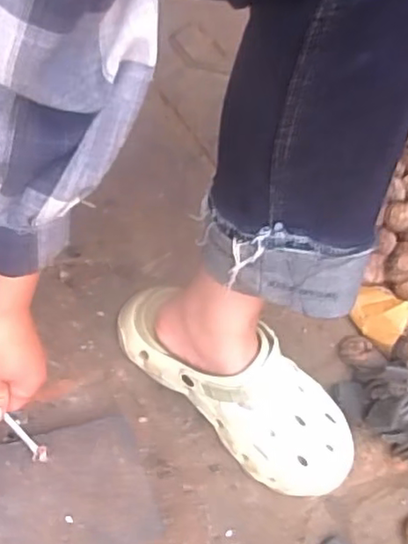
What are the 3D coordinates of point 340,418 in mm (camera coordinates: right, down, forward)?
(129, 145, 609)

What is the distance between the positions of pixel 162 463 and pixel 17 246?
0.978 feet

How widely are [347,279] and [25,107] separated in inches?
10.09

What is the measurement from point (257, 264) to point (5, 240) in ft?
0.612

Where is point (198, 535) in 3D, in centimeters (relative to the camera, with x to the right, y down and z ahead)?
(-0.5, 25.4, 56.6)

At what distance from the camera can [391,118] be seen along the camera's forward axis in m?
0.394

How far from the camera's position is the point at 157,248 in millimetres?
737

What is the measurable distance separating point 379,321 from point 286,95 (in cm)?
39.1

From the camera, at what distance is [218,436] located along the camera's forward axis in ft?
2.017

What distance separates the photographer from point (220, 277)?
51.5 cm

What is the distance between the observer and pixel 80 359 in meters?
0.626

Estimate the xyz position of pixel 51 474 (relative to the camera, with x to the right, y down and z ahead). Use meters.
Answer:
(-0.133, 0.178, 0.504)

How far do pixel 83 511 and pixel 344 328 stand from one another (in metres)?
0.366

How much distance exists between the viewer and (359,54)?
0.350m

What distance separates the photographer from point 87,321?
654 mm

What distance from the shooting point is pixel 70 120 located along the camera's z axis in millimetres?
376

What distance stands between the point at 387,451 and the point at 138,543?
29.2 cm

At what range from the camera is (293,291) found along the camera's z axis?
0.480 m

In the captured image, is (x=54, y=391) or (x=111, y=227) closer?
(x=54, y=391)
